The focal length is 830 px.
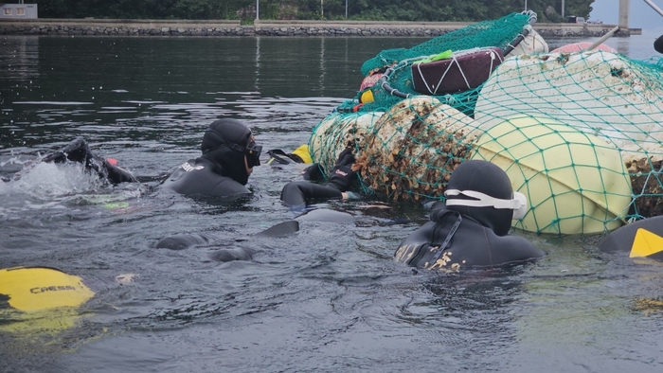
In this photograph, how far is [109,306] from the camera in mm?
5199

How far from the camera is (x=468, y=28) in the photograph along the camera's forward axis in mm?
12867

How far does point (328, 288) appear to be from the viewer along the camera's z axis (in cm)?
571

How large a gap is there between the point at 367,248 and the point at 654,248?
218cm

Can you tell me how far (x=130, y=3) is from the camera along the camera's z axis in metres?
60.0

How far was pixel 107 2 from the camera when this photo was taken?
5997cm

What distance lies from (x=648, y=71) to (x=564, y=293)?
13.9 ft

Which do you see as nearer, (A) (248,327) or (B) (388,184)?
(A) (248,327)

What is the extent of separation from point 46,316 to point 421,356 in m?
2.20

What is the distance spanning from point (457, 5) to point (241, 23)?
22.8 m

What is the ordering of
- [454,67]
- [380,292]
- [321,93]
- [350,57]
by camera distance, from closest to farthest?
[380,292]
[454,67]
[321,93]
[350,57]

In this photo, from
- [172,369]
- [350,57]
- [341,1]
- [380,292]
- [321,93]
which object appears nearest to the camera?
[172,369]

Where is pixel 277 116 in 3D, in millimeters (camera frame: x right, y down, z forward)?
(-1095, -1400, 16719)

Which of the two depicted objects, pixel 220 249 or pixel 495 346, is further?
pixel 220 249

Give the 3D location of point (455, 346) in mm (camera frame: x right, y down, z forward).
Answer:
(695, 902, 4672)

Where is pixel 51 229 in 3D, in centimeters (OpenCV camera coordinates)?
(-243, 37, 721)

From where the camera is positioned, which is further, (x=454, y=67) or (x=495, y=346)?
(x=454, y=67)

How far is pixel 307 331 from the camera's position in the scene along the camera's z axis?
4.93 m

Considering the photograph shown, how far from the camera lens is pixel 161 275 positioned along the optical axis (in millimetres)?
5859

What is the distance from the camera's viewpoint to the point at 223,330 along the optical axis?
4.90 meters

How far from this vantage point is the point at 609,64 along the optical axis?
27.9 feet

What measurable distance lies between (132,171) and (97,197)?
1.94 m

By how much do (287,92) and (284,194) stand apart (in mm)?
14301
